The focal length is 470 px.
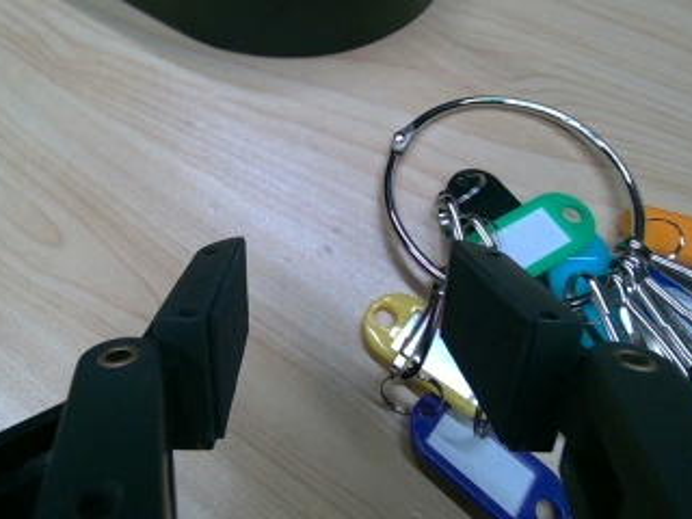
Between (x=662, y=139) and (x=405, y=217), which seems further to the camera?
(x=662, y=139)

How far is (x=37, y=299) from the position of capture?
13.7 cm

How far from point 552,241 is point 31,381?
162mm

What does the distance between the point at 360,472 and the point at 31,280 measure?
11.5cm

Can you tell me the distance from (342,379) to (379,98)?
107 mm

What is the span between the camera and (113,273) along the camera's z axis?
0.469 ft

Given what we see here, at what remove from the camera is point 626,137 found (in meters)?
0.18

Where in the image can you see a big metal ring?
[509,111]

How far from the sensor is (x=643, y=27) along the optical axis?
211mm

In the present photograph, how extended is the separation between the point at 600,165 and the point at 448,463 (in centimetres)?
12.2

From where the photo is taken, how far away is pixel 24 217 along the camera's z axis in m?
0.15

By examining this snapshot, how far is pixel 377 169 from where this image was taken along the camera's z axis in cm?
16.8

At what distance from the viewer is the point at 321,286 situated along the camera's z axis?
0.15m

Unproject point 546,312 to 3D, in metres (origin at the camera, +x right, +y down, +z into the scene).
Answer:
(0.031, 0.008, 0.075)

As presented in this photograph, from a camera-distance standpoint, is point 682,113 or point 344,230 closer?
point 344,230

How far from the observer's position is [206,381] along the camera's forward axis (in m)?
0.07

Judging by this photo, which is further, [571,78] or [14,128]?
[571,78]

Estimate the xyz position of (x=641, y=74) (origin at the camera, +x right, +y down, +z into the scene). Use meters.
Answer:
(0.119, -0.075, 0.200)
